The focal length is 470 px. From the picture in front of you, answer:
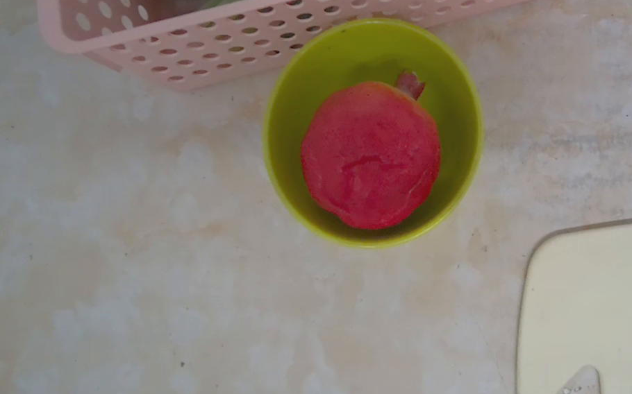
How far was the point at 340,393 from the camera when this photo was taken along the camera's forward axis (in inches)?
10.67

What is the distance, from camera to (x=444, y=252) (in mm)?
260

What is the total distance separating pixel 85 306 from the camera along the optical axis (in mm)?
319

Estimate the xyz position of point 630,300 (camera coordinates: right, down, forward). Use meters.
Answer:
(0.170, 0.054, 0.228)

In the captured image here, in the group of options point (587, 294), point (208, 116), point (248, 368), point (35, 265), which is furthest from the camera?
point (35, 265)

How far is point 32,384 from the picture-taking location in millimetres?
323

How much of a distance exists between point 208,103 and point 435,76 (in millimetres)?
147

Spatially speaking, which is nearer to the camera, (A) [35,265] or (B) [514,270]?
(B) [514,270]

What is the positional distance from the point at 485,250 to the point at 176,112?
206 millimetres

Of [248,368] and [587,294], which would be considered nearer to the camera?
[587,294]

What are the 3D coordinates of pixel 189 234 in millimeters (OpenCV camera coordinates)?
(-70, 20, 305)

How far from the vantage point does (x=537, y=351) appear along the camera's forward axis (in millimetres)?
240

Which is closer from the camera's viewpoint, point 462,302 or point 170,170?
point 462,302

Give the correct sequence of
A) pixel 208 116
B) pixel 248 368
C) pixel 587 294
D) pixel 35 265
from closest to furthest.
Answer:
pixel 587 294, pixel 248 368, pixel 208 116, pixel 35 265

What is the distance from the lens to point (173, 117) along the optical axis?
315mm

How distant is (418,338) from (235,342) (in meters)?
0.104

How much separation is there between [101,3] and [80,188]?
0.358 ft

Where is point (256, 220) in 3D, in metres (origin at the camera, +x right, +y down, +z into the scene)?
(-0.031, 0.013, 0.294)

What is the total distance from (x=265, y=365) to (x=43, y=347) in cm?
13.3

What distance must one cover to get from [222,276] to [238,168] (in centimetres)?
6.0

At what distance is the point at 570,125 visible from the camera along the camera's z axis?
24.5 cm

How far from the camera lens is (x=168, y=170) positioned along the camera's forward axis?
313 millimetres

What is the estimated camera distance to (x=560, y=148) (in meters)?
0.245
